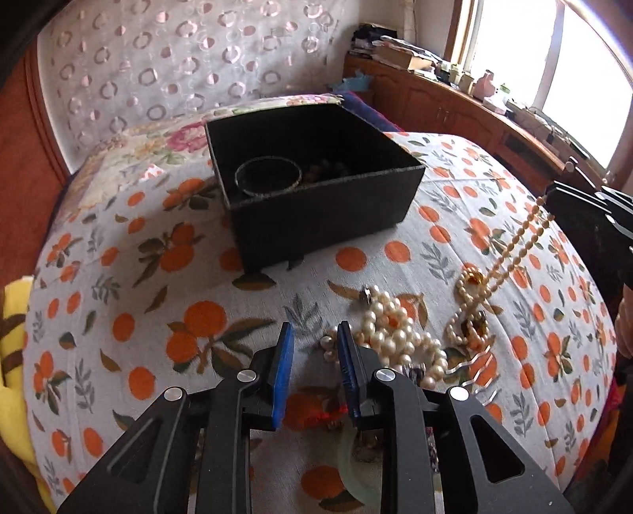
**how far apart the surface at x=409, y=287 and the surface at x=438, y=372
Tell me briefly.**
It comes to 60 mm.

**Which sits in front relative to the camera, the surface at x=307, y=458 or the surface at x=247, y=394? Tell me briefly.**
Looks like the surface at x=247, y=394.

**Is the surface at x=283, y=464 farther from the camera than the surface at x=179, y=358, or is it the other way around? Tell me briefly.**
The surface at x=179, y=358.

**i need the depth for the surface at x=438, y=372
Tell me briefly.**
The depth is 115 mm.

**Distance of the surface at x=224, y=112 from camera < 400 mm?**
no

**How far is the surface at x=224, y=112 located from the surface at x=283, y=464? Tell me briefly.**
It comes to 1258 mm.

**How far into the scene is the surface at x=409, y=287, counting from the camera? Tell me briefly.**
It's 153 mm away.

